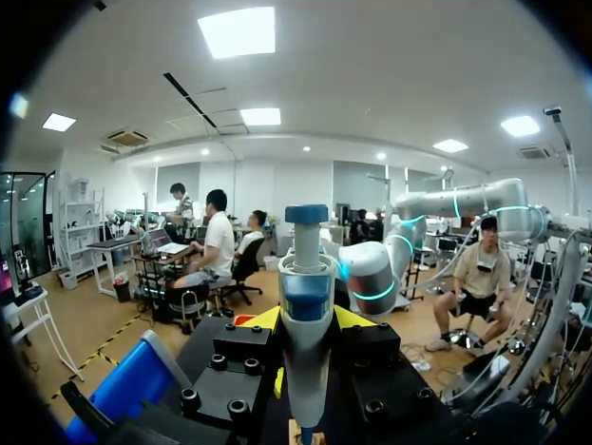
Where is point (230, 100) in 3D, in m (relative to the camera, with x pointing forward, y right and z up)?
(2.223, -0.880, 1.625)

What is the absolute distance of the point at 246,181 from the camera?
5.19 m

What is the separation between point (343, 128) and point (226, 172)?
3313 millimetres

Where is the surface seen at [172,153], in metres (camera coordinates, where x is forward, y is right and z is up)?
(3.916, -2.914, 1.648)

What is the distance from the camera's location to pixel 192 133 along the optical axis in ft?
10.64

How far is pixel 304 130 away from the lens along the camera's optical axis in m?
3.55

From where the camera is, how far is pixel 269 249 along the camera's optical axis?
408.6 centimetres

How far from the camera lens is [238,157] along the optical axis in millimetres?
5039

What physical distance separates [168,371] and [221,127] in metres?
3.73

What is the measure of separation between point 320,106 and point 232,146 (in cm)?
233.2

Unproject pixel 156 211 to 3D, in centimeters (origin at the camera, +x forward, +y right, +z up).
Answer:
(508.8, -426.5, 38.3)

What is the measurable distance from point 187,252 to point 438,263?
3.79 metres

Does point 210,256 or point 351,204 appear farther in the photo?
point 351,204

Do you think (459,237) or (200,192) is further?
(200,192)

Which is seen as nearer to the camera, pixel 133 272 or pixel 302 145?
pixel 133 272

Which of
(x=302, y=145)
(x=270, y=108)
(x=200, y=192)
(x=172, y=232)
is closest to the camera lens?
(x=270, y=108)

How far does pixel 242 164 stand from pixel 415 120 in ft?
13.95

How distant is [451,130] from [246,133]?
3743mm

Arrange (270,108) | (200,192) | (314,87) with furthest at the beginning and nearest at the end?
(200,192) > (270,108) > (314,87)

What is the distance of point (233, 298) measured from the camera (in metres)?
2.50

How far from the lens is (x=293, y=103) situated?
2435 millimetres

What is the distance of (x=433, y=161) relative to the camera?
4.11 metres

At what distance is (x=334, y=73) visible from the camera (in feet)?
5.50
